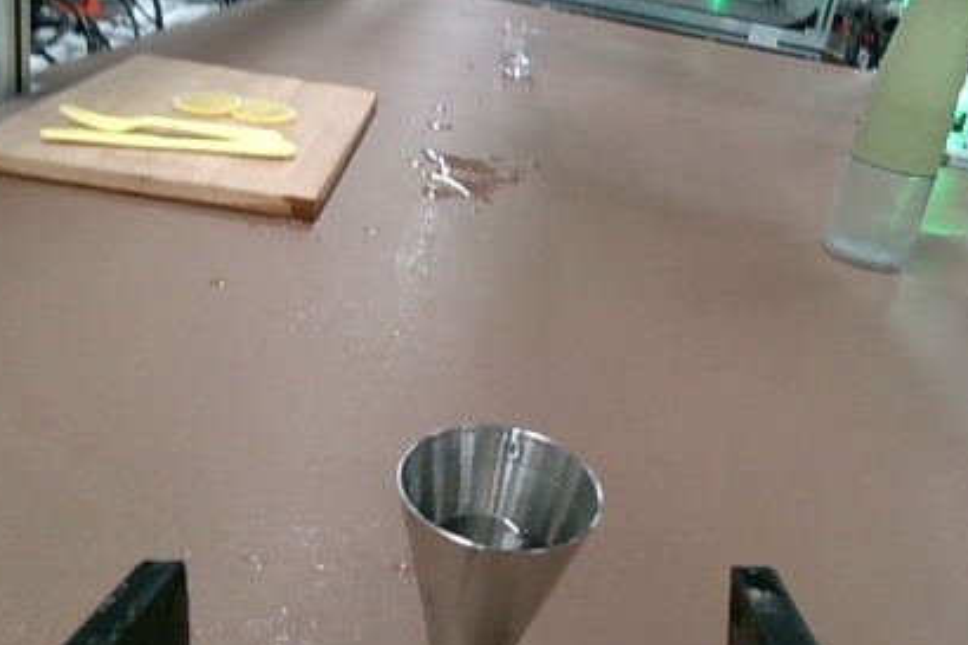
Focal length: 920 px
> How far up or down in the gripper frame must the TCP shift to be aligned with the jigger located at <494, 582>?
down: 2.1 centimeters
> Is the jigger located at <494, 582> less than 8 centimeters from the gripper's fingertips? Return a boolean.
true
